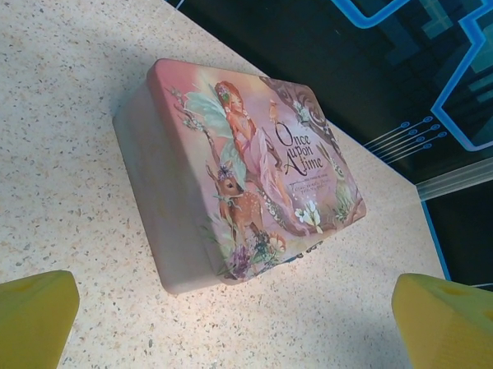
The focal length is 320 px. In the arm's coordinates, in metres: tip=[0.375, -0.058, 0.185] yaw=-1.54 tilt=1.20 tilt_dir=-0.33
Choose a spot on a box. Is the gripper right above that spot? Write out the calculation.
Box: pixel (243, 183)
Going straight down, the gripper lands at: (52, 336)
Offset right in the picture ≈ 0.084 m
Offset up in the picture ≈ 0.108 m
Picture right, in the arm's axes = (cos(yaw), sin(yaw)) = (cos(-1.54), sin(-1.54)) = (0.031, -1.000)
Picture up, in the arm's axes = (-sin(yaw), cos(yaw)) = (1.000, 0.031)
Move = offset right × picture right + offset up × picture up = 0.084 × (0.031, -1.000) + 0.108 × (1.000, 0.031) = (0.111, -0.081) m
Target = tip + move = (0.375, -0.058) + (0.111, -0.081) = (0.486, -0.139) m
Length of the move = √(0.111² + (-0.081)²) = 0.137 m
Lined up (within 0.02 m)? 0.137 ≥ 0.02, so no
